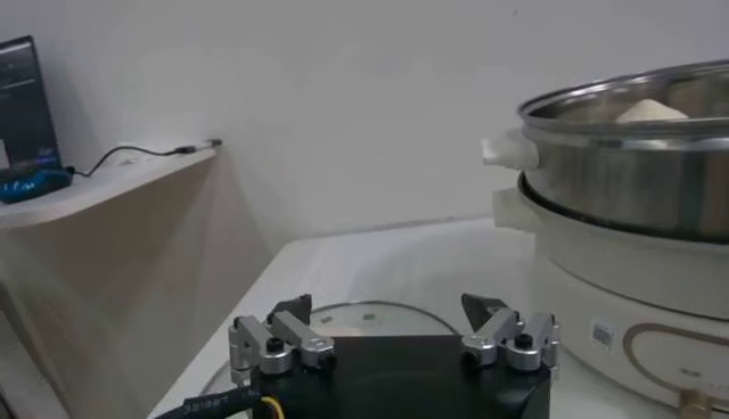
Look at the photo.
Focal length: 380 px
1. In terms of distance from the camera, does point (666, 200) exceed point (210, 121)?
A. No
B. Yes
A.
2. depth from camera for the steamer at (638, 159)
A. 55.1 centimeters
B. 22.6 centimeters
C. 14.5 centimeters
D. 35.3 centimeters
B.
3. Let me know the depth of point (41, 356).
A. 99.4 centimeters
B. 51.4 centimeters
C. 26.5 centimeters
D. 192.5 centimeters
A.
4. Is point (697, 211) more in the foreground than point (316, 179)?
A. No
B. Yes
B.
